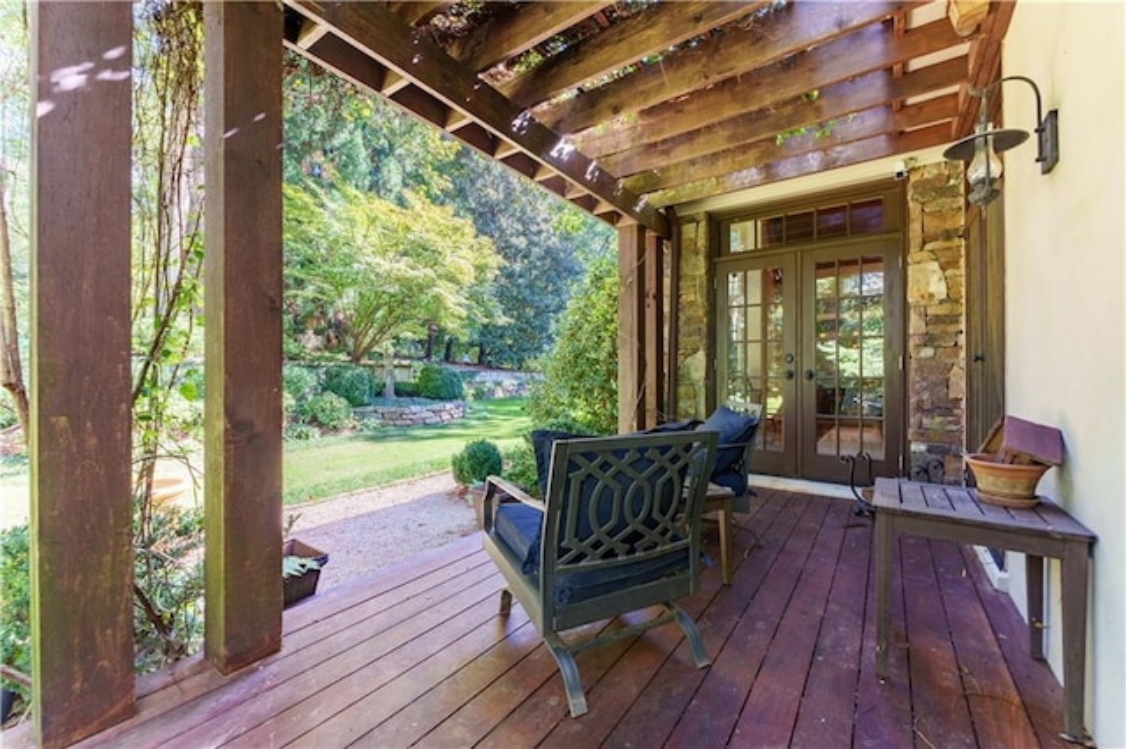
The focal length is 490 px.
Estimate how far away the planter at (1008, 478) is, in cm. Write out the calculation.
Endpoints: (966, 457), (1048, 470)
Real size ≈ 28.2 cm
Apparent size = √((1048 - 966)² + (470 - 457)²) = 83 px
Depth = focal length · real size / apparent size = 490 · 28.2 / 83 = 166.5 cm
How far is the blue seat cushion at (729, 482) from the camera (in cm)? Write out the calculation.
Endpoints: (714, 472), (747, 490)
Real size ≈ 21.8 cm
Apparent size = √((747 - 714)² + (490 - 472)²) = 38 px
Depth = focal length · real size / apparent size = 490 · 21.8 / 38 = 281.1 cm
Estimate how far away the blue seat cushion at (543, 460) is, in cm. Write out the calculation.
Endpoints: (586, 434), (540, 495)
Real size ≈ 26.8 cm
Apparent size = √((586 - 540)² + (495 - 434)²) = 76 px
Depth = focal length · real size / apparent size = 490 · 26.8 / 76 = 172.8 cm
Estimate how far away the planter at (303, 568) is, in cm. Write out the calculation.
Endpoints: (293, 538), (291, 606)
Real size ≈ 33.8 cm
Apparent size = √((293 - 291)² + (606 - 538)²) = 68 px
Depth = focal length · real size / apparent size = 490 · 33.8 / 68 = 243.6 cm
